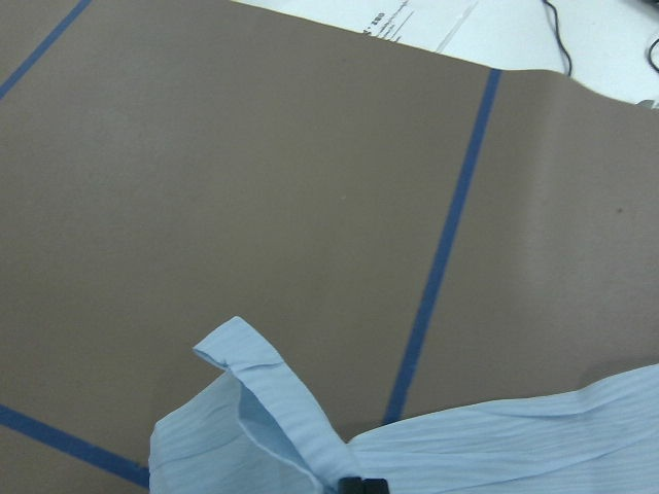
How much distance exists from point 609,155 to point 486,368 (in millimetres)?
228

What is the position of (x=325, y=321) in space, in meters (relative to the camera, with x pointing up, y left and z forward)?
(-0.051, 0.003, 0.343)

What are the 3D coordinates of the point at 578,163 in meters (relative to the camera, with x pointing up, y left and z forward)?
(0.074, -0.213, 0.410)

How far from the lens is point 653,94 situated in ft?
1.95

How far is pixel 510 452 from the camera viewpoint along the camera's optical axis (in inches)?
11.89

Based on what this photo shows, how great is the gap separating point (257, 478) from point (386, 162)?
0.891 feet

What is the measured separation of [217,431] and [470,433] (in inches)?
6.30

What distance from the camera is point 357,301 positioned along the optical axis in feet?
1.15

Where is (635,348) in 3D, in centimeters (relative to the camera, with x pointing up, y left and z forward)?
(-7.0, -21.6, 33.7)

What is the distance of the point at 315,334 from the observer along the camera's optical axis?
338 mm

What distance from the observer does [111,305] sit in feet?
1.14

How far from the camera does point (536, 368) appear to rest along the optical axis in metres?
0.33

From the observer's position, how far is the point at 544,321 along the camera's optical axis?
0.34m

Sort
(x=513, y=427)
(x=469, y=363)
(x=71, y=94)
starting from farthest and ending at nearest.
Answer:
(x=71, y=94) → (x=469, y=363) → (x=513, y=427)

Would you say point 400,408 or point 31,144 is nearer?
point 400,408

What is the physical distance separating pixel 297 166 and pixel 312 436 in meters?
0.27

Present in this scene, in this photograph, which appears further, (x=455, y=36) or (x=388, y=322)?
(x=455, y=36)

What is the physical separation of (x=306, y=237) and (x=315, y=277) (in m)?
0.04

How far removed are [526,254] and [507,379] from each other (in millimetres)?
100

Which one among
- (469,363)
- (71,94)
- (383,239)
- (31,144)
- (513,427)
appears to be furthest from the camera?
(71,94)

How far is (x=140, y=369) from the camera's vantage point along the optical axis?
325 millimetres

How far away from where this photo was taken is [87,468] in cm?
29.5

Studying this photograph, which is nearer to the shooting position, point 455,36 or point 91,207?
point 91,207
